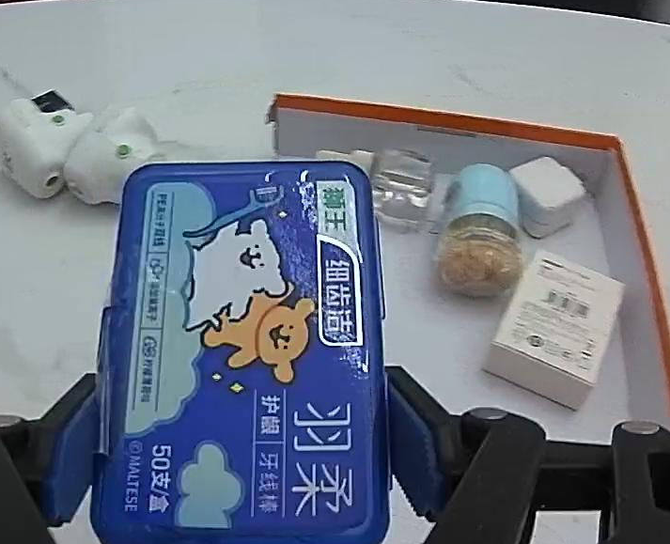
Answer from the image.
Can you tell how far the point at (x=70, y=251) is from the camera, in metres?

The range from the camera to the point at (x=70, y=251) is 0.409m.

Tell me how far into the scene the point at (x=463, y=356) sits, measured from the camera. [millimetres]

The point at (x=463, y=356) lies at roughly 373mm from the camera.

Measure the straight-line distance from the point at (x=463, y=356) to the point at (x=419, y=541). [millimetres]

distance from the point at (x=463, y=356) to the point at (x=419, y=541) is roughly 116mm

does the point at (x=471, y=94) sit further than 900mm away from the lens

Nope.

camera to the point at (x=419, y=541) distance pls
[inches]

The camera sees the point at (x=419, y=541) at a depth of 11.3in.

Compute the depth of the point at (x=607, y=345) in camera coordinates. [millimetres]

Relative to the camera, the point at (x=607, y=345) sits at a depth of 383mm.

